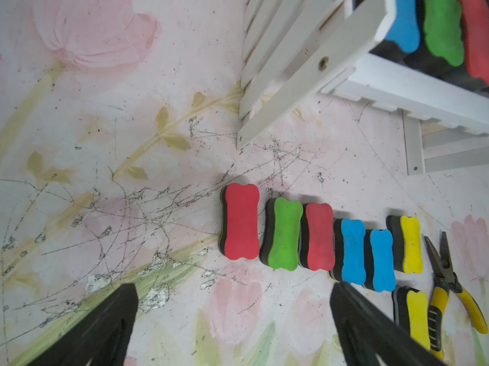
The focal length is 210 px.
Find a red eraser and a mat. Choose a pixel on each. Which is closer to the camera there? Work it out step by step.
Red eraser: at (240, 222), depth: about 20.9 cm
Mat: at (72, 159), depth: about 18.8 cm
Depths: 18.8 < 20.9
Answer: mat
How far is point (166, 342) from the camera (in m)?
0.190
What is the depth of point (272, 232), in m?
0.221
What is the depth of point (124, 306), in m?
0.086
